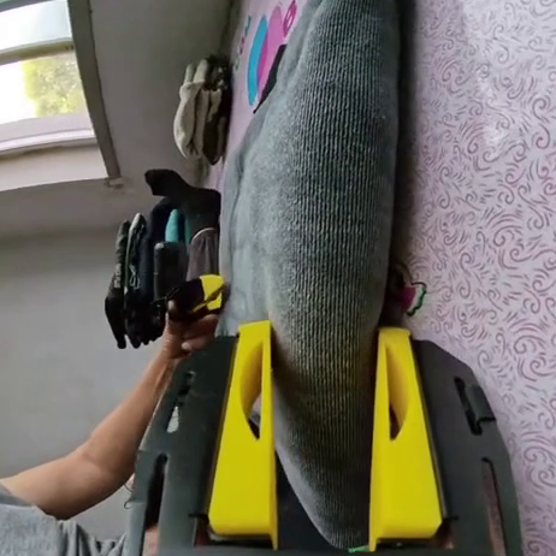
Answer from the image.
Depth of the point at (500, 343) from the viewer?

About 10.8 centimeters

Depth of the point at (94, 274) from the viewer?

About 226.9 centimeters

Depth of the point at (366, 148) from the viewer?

About 13.1 centimeters

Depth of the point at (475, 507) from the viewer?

About 5.1 centimeters

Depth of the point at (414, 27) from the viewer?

About 14.6 centimeters

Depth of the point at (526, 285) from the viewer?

About 9.8 centimeters

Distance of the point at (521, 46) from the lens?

About 8.9 centimeters

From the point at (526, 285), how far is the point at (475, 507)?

About 8.0 centimeters

